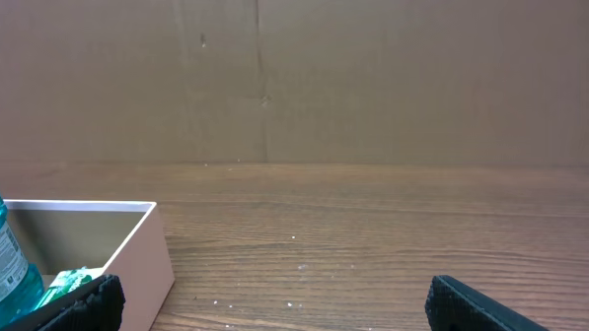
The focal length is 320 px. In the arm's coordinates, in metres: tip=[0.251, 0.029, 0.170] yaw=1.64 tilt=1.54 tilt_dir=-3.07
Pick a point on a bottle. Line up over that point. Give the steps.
Bottle: pixel (0, 281)
Where the gripper would land: below the picture
Offset right in the picture ≈ -0.251 m
Offset up in the picture ≈ 0.142 m
Picture right, in the arm's axes = (cos(yaw), sin(yaw)) = (cos(1.64), sin(1.64)) = (-0.069, 0.998)
Picture up, in the arm's axes = (-sin(yaw), cos(yaw)) = (-0.998, -0.069)
Move = offset right · picture right + offset up · picture up = -0.251 · (-0.069, 0.998) + 0.142 · (-0.998, -0.069) = (-0.124, -0.260) m
Target = tip + move = (0.251, 0.029) + (-0.124, -0.260) = (0.127, -0.231) m
Length of the move = √((-0.124)² + (-0.260)²) = 0.288 m
Lined up before the move (within 0.02 m)? 0.288 ≥ 0.02, so no
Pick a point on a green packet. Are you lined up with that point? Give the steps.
Green packet: pixel (70, 279)
Where the gripper would land: below the picture
Offset right in the picture ≈ -0.212 m
Offset up in the picture ≈ 0.170 m
Picture right, in the arm's axes = (cos(yaw), sin(yaw)) = (cos(1.64), sin(1.64)) = (-0.069, 0.998)
Picture up, in the arm's axes = (-sin(yaw), cos(yaw)) = (-0.998, -0.069)
Move = offset right · picture right + offset up · picture up = -0.212 · (-0.069, 0.998) + 0.170 · (-0.998, -0.069) = (-0.155, -0.223) m
Target = tip + move = (0.251, 0.029) + (-0.155, -0.223) = (0.096, -0.194) m
Length of the move = √((-0.155)² + (-0.223)²) = 0.272 m
Lined up (within 0.02 m)? 0.272 ≥ 0.02, so no
